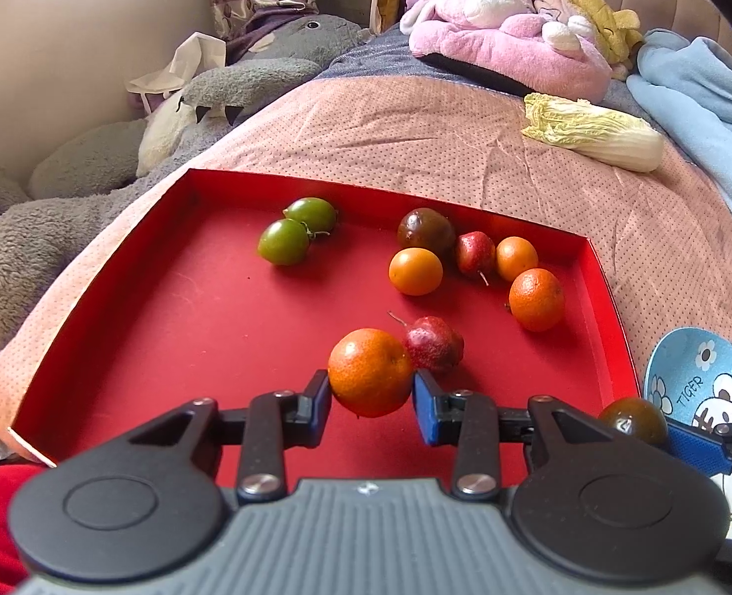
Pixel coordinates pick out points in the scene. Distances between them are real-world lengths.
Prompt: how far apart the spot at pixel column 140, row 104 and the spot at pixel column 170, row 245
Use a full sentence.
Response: The spot at pixel column 170, row 245 lies at a distance from the spot at pixel column 140, row 104 of about 108.6 cm.

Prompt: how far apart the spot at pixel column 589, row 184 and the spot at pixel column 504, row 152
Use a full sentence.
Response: The spot at pixel column 504, row 152 lies at a distance from the spot at pixel column 589, row 184 of about 10.8 cm.

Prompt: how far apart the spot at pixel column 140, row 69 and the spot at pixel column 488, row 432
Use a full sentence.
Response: The spot at pixel column 488, row 432 lies at a distance from the spot at pixel column 140, row 69 of about 139.1 cm.

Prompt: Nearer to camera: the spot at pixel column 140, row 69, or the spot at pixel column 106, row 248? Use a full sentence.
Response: Of the spot at pixel column 140, row 69 and the spot at pixel column 106, row 248, the lower depth value goes to the spot at pixel column 106, row 248.

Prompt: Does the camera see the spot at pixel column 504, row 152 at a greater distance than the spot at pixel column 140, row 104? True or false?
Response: false

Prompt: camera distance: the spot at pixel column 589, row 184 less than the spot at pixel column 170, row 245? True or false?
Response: false

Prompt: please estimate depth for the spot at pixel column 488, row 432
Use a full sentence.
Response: Relative to the camera, the spot at pixel column 488, row 432 sits at a depth of 8.0 cm.

